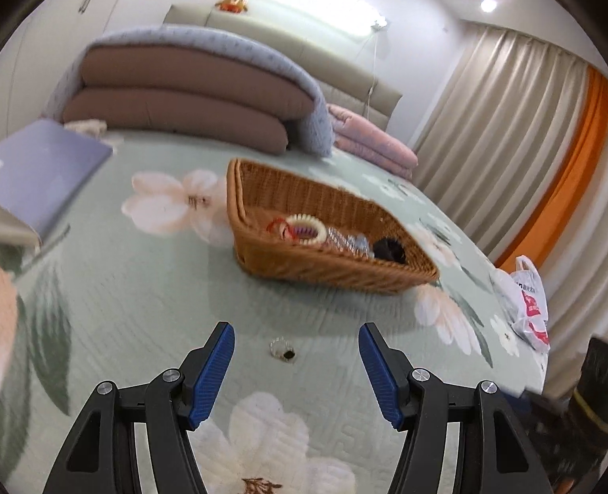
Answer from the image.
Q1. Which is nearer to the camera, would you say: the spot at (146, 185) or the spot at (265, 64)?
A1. the spot at (146, 185)

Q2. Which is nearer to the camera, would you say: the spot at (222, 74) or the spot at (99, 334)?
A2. the spot at (99, 334)

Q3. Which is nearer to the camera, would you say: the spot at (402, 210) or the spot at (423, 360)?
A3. the spot at (423, 360)

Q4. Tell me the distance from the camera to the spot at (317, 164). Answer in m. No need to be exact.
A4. 0.73 meters

